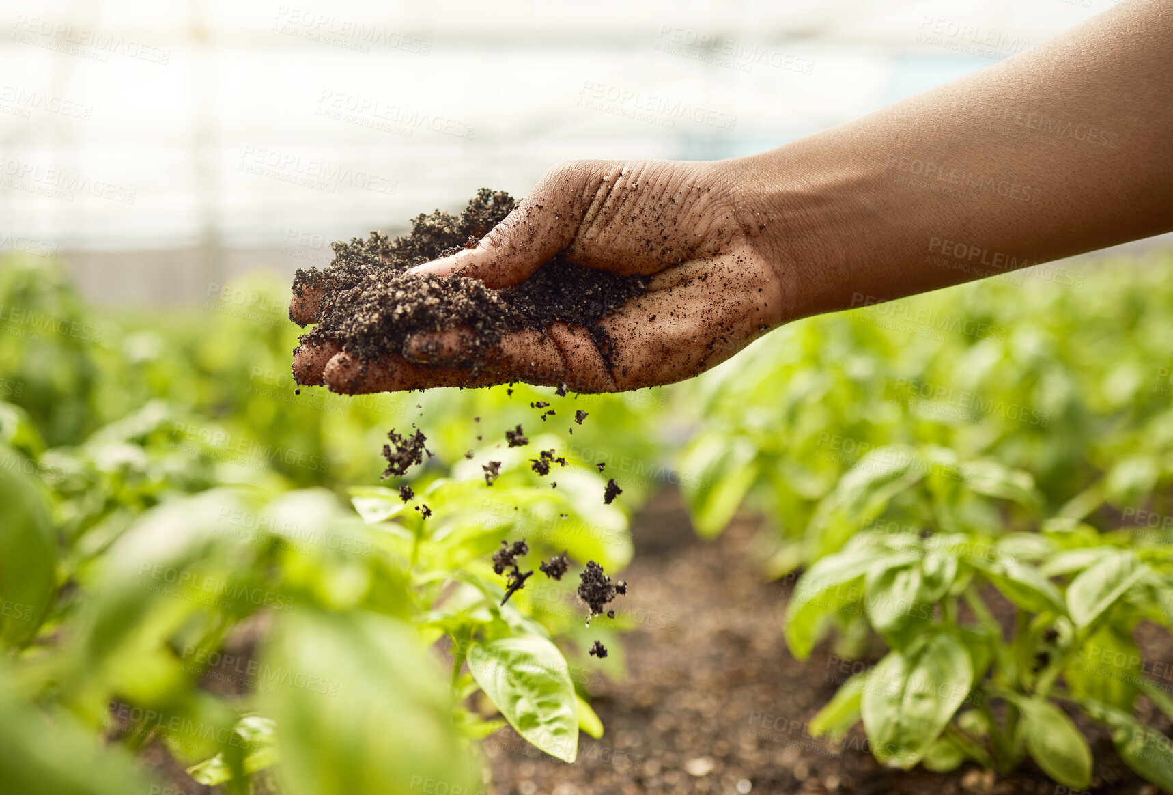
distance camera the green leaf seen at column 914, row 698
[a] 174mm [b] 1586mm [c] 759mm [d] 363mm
d
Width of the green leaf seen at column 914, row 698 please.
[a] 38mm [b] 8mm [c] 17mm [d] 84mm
a
